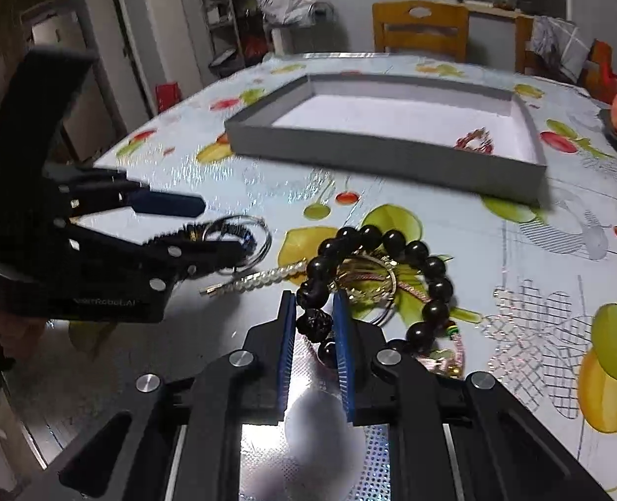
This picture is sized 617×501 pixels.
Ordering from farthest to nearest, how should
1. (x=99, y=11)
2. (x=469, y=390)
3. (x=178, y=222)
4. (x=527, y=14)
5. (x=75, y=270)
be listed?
(x=99, y=11) > (x=527, y=14) > (x=178, y=222) > (x=75, y=270) > (x=469, y=390)

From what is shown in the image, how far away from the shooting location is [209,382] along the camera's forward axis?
0.071 metres

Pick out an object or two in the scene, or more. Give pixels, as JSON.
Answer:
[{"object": "black bead bracelet", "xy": [414, 259]}]

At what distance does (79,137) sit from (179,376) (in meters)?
3.628

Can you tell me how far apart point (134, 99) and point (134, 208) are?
3.595 m

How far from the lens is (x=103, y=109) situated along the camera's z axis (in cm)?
259.7

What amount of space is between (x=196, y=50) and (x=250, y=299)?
274.0 centimetres

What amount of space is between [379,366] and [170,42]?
2.674 m

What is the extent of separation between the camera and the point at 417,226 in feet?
0.638

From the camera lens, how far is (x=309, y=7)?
0.966 m

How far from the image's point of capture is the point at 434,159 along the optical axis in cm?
20.3

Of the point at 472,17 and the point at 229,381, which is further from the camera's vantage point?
the point at 472,17

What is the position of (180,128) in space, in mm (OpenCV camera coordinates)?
(-196, -182, 407)

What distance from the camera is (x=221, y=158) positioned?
0.306 meters

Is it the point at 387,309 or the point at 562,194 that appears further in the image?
the point at 562,194

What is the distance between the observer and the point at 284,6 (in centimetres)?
97.3

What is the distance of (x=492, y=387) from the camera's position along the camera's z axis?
63 millimetres

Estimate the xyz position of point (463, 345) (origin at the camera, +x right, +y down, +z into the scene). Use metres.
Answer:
(0.076, 0.048, 0.131)
